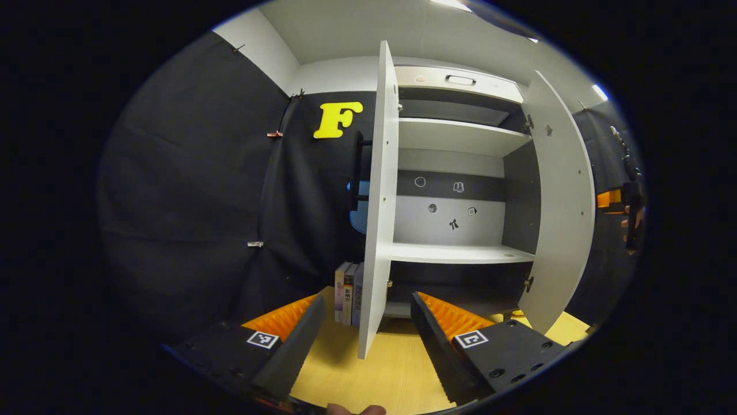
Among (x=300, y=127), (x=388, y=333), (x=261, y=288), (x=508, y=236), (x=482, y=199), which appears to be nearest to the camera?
(x=388, y=333)

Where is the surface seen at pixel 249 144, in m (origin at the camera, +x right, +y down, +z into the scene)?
(-0.600, -0.375, 0.735)

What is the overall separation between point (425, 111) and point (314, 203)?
735mm

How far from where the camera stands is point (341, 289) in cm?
53.8

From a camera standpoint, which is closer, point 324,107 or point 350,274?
point 350,274

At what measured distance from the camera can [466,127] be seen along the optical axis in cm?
48.0

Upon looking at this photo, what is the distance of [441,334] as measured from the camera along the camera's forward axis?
77 mm

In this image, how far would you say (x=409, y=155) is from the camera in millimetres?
747

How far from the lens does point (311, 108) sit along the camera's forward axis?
3.393ft

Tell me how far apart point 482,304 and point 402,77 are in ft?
3.066

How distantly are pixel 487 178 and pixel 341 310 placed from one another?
834 millimetres

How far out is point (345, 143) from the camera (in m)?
0.976

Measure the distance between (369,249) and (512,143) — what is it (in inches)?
27.40

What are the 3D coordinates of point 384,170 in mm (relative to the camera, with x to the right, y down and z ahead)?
(23, -63, 248)

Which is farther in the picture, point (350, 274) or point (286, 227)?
point (286, 227)

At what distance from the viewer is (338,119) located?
102.0 centimetres

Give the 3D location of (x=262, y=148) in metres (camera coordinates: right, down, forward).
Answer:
(-0.574, -0.383, 0.832)

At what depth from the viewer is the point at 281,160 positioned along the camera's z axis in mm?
927

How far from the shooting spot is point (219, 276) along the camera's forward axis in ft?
1.809

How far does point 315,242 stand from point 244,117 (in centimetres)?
83.8

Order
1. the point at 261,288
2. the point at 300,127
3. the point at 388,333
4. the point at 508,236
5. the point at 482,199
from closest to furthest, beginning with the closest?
the point at 388,333 → the point at 508,236 → the point at 482,199 → the point at 261,288 → the point at 300,127

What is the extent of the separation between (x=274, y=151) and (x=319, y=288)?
0.903 meters

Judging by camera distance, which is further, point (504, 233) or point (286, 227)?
point (286, 227)
